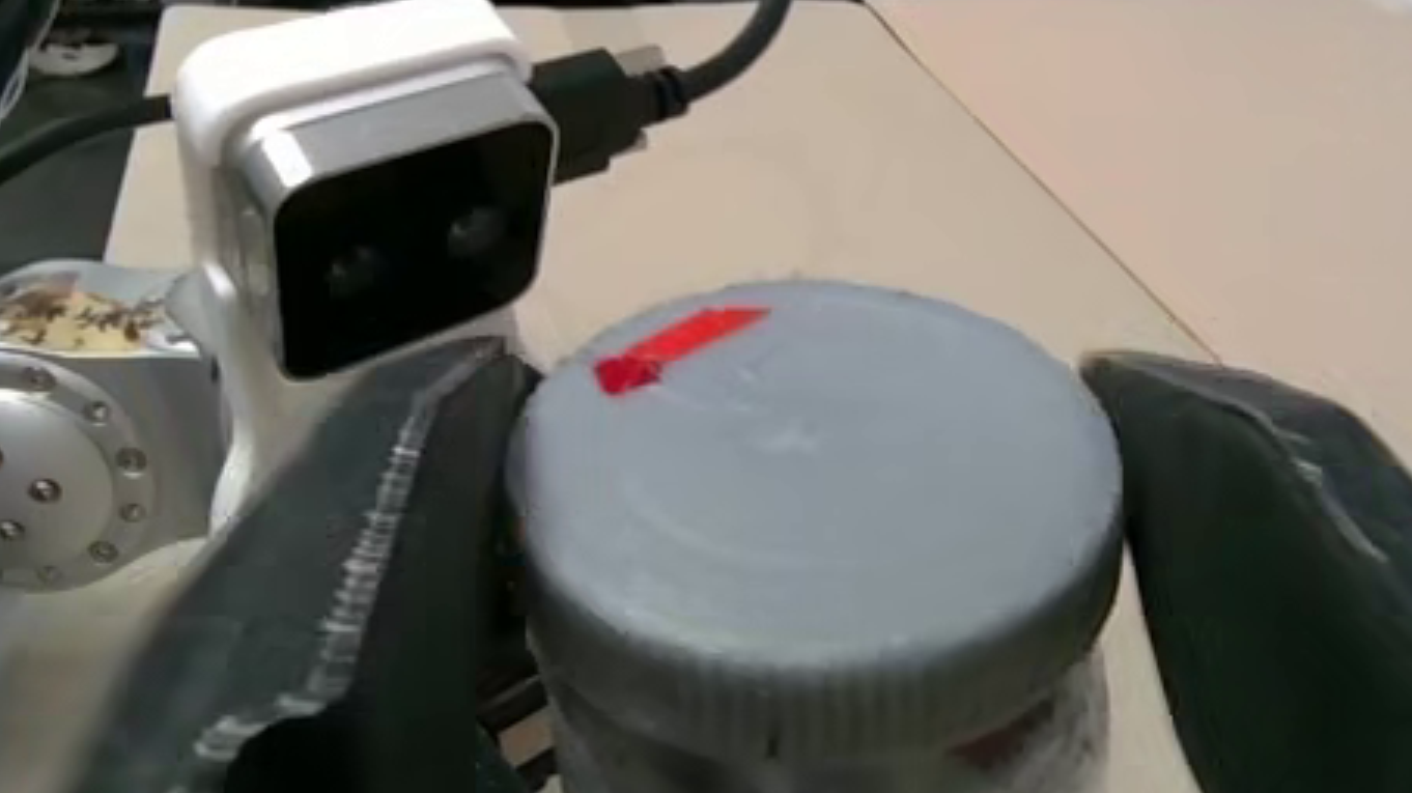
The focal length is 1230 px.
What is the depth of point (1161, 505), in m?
0.09
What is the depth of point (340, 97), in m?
0.17
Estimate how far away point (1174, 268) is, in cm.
49.3
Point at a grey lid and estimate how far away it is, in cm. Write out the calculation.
Pixel: (825, 545)
Edges: (520, 519), (1118, 519)
Size in the image = 1118 − 520 = 598 px
Physical size ≈ 4.2 cm
Distance from the camera = focal length × physical size ÷ size in the image = 1230 × 4.2 ÷ 598 = 8.6 cm
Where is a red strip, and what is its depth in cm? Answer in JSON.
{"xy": [623, 374], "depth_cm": 10.0}
